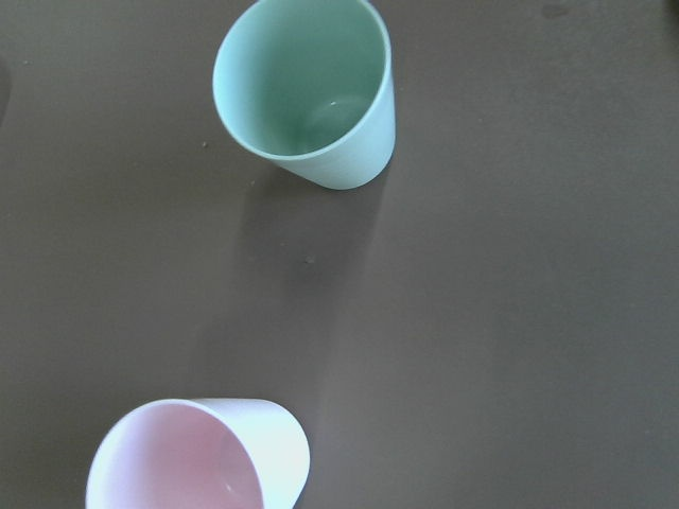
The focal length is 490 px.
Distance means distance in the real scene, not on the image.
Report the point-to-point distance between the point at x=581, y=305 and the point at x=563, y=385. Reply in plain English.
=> 3.8 centimetres
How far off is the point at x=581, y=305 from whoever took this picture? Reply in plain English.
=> Roughly 23.3 centimetres.
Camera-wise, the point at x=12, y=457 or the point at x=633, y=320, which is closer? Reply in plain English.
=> Should be the point at x=633, y=320.
